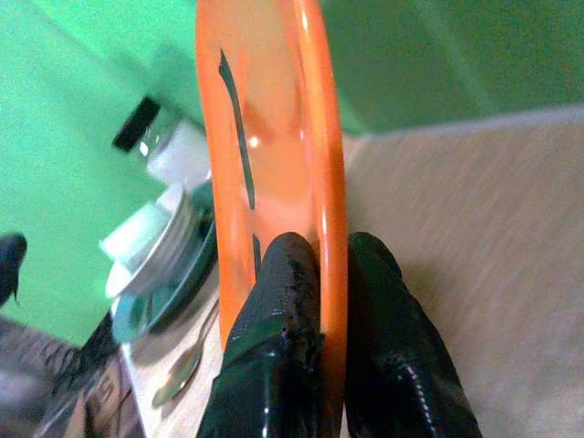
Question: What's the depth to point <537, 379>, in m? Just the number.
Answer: 0.142

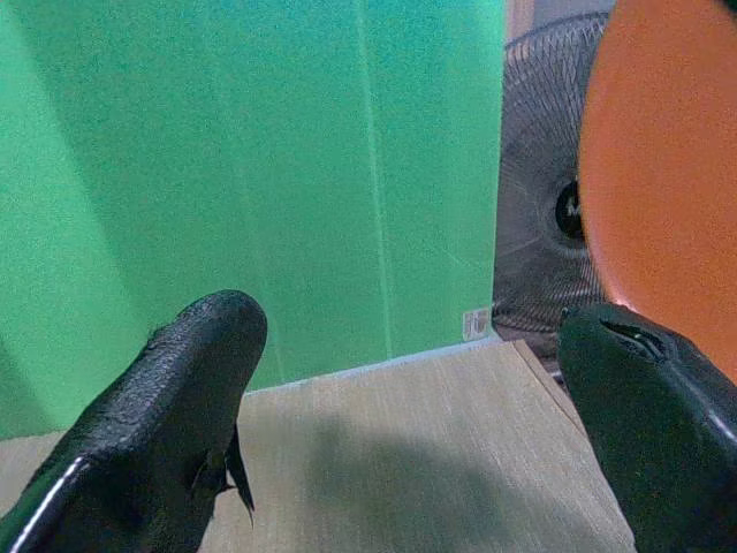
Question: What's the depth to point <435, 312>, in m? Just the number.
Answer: 0.378

